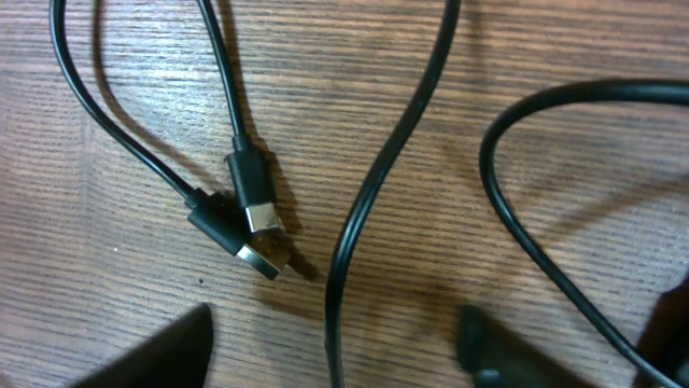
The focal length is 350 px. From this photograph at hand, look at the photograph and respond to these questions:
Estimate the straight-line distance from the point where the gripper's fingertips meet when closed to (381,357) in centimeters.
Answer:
2.1

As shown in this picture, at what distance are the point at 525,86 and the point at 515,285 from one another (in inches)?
2.11

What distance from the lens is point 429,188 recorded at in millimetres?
97

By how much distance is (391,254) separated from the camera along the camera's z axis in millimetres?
101

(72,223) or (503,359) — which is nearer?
(503,359)

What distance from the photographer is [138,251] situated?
0.374 feet

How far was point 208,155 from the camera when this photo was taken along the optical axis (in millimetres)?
106

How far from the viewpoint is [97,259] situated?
0.12 meters

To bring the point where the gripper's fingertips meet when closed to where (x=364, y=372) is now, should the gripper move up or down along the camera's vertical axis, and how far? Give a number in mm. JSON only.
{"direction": "down", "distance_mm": 20}

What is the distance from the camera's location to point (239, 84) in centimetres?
10.2

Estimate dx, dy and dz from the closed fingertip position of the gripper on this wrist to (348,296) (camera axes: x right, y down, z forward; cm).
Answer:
(0.2, -0.4, 0.9)

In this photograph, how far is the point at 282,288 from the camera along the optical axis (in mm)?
107

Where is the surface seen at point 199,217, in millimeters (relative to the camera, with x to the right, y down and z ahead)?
(-38, 6, 93)

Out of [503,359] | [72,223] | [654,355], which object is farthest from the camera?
[72,223]

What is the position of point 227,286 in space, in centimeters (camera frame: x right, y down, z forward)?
(-3.6, 2.9, 11.0)

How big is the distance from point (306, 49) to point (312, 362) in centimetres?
9.4

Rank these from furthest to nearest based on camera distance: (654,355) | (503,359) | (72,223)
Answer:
(72,223) → (654,355) → (503,359)

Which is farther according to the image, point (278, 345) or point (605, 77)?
point (278, 345)

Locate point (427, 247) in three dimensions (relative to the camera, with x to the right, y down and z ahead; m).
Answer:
(0.025, 0.015, 0.099)

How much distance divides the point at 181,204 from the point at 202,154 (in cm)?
1.8

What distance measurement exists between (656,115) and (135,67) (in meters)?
0.14

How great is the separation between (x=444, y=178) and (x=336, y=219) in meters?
0.03

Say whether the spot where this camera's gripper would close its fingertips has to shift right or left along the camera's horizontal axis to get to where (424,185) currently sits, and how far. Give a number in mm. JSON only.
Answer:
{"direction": "right", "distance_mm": 23}

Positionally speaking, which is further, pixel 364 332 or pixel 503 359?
pixel 364 332

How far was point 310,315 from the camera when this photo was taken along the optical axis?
0.351ft

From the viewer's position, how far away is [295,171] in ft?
0.34

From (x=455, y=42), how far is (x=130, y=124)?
0.10 m
